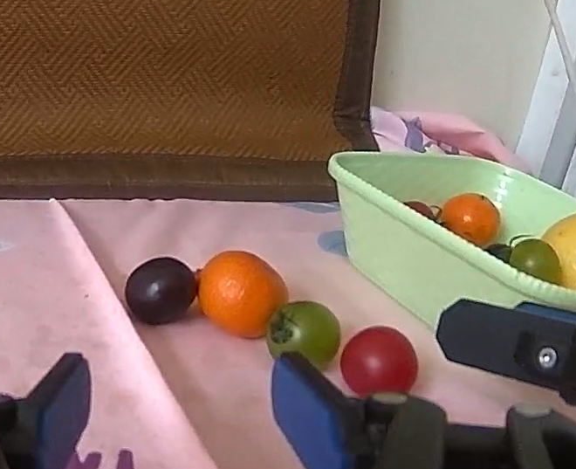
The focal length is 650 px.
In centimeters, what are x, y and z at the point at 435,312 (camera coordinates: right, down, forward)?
(7.2, 3.7, 30.8)

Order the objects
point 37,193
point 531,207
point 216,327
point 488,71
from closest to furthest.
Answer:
point 216,327
point 37,193
point 531,207
point 488,71

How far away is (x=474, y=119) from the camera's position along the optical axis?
0.66m

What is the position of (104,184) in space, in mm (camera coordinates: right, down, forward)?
(-111, -30, 386)

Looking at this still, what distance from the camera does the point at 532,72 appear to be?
0.67 metres

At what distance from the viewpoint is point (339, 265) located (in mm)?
358

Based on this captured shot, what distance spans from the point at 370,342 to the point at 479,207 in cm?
19.2

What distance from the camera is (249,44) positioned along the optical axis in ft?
1.55

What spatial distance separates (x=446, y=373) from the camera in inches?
10.83

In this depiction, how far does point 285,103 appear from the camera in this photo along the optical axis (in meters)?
0.51

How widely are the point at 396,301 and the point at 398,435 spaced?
24.3 cm

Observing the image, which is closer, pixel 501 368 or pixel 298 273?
pixel 501 368

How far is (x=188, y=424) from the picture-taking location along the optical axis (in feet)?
0.65

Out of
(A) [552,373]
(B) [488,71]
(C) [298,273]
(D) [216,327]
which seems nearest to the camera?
(A) [552,373]

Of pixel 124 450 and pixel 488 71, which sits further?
pixel 488 71

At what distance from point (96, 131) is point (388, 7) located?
0.919ft

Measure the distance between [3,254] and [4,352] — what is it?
7.9 cm

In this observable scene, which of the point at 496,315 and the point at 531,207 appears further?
the point at 531,207

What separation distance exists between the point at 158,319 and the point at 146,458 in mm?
75

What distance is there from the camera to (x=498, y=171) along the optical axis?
44.5cm

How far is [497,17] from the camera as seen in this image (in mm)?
615

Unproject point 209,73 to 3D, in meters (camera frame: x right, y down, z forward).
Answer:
(-0.057, -0.120, 0.475)

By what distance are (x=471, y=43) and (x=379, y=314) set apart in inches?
15.80
